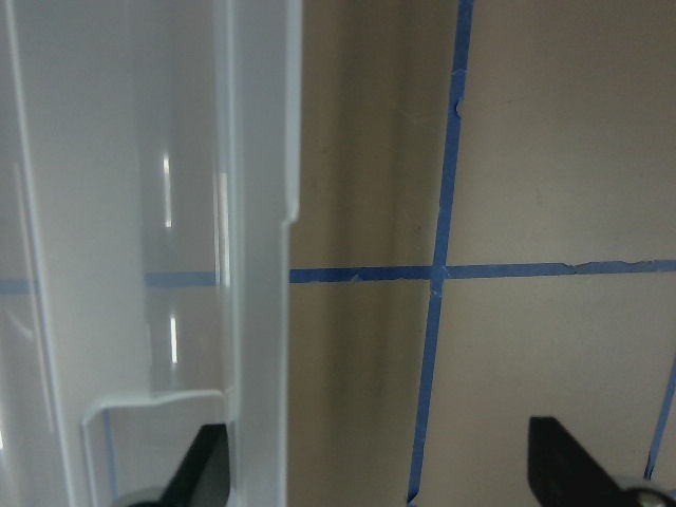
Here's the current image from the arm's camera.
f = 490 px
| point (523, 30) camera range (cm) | 31.5 |
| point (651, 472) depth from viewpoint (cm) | 46.1 |
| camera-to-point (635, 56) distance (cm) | 33.7 |
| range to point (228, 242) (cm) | 31.1 |
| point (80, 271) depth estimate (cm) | 29.5 |
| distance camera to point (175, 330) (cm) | 31.9 |
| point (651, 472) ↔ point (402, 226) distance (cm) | 36.1 |
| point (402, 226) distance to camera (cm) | 33.5 |
